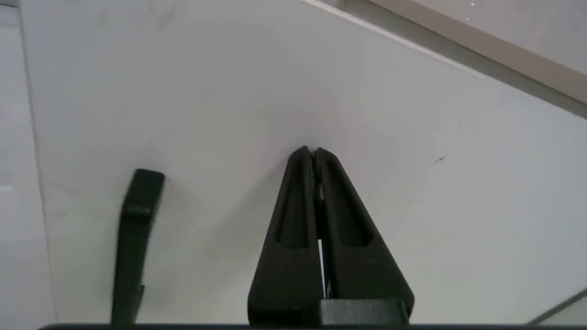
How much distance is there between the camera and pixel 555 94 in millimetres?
264

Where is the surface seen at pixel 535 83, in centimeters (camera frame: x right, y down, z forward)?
(21.8, -8.0, 27.4)

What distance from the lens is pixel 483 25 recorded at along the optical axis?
28.4cm

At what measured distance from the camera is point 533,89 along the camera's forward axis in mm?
274

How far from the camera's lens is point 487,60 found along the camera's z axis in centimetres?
29.7

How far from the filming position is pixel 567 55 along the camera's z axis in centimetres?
24.7

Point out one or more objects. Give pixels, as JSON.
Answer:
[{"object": "handle", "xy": [138, 238]}, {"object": "white door", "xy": [413, 137]}]

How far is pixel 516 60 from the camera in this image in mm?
275

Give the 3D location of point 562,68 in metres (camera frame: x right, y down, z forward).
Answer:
(0.222, -0.087, 0.250)

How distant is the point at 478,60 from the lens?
303 millimetres

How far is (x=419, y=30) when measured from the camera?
341mm
